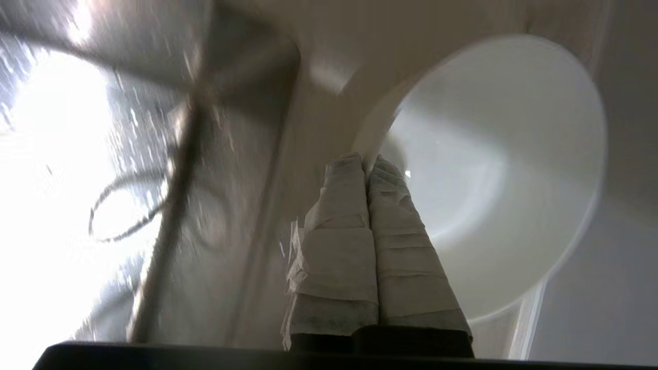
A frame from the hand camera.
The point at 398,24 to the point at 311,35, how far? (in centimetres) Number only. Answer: 6
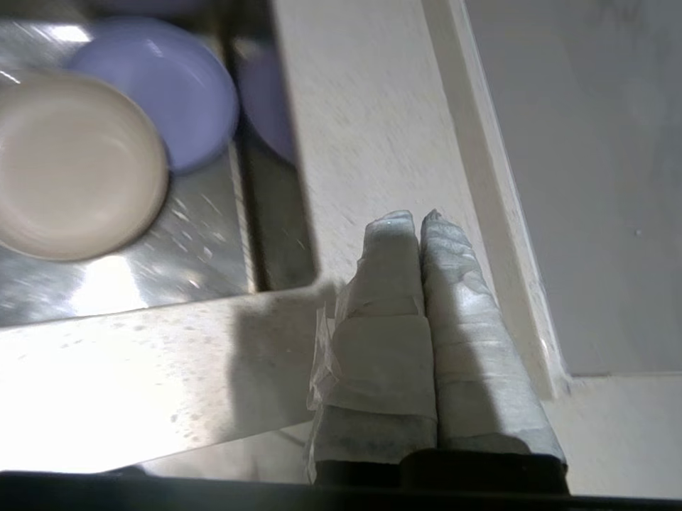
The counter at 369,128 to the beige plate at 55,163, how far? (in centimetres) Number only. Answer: 36
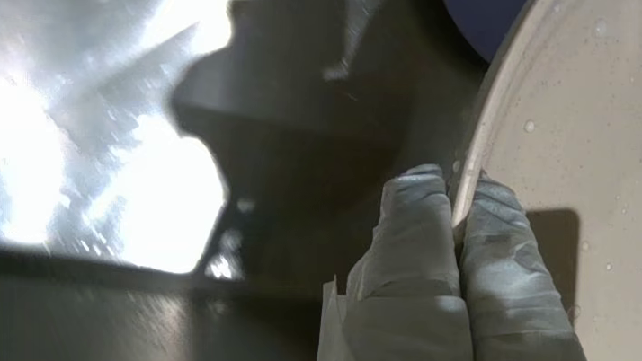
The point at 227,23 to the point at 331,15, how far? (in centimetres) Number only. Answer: 7
